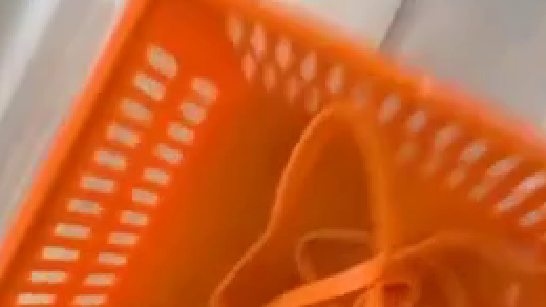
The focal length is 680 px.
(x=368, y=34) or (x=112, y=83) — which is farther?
(x=368, y=34)

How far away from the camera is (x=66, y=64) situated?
0.223 metres

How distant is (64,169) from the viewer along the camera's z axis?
0.525 feet

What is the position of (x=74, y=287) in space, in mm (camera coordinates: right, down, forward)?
(-56, 38, 186)

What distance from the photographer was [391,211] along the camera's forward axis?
189 mm

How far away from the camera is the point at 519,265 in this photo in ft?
0.606

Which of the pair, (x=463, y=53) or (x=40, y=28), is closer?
(x=463, y=53)

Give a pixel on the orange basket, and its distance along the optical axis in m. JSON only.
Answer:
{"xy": [368, 240], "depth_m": 0.192}

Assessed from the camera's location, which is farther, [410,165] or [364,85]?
[410,165]

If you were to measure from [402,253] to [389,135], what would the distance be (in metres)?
0.032

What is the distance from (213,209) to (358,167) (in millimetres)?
45

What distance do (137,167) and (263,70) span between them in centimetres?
4.3

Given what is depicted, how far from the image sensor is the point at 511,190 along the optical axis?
0.538 ft

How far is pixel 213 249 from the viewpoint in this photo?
20.3 centimetres

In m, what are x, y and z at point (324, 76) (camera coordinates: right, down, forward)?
(0.011, -0.017, 0.164)

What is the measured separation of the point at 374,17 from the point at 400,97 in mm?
63

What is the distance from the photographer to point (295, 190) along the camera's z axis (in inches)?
7.74

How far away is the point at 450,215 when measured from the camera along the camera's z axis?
19.0 centimetres
